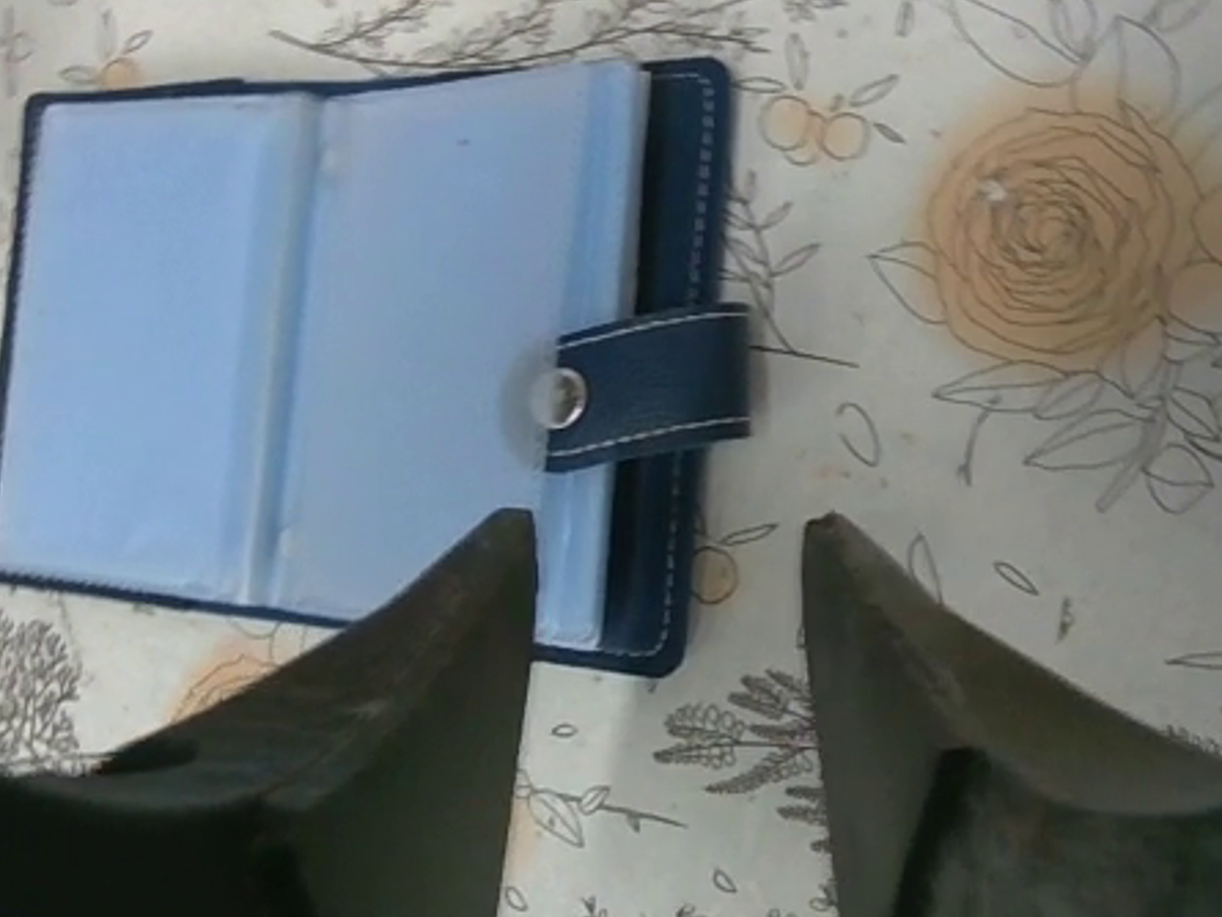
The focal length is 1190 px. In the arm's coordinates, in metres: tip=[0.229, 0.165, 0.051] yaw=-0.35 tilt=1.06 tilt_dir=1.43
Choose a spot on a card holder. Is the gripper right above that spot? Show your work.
Card holder: at (649, 382)
Where the gripper would land: (774, 548)
Error right in the picture: about -0.013 m
Error up in the picture: about 0.025 m
Picture right, in the arm's axes = (cos(yaw), sin(yaw)) = (cos(-0.35), sin(-0.35)) = (0.939, -0.343)
Picture up, in the arm's axes = (-sin(yaw), cos(yaw)) = (0.343, 0.939)
Move = error right * picture right + error up * picture up = -0.013 * (0.939, -0.343) + 0.025 * (0.343, 0.939) = (-0.004, 0.028) m
Target = tip + move = (0.229, 0.165) + (-0.004, 0.028) = (0.225, 0.193) m
Distance to move = sqrt((-0.004)^2 + 0.028^2) = 0.028 m
Lined up (within 0.02 m)? 0.028 >= 0.02, so no
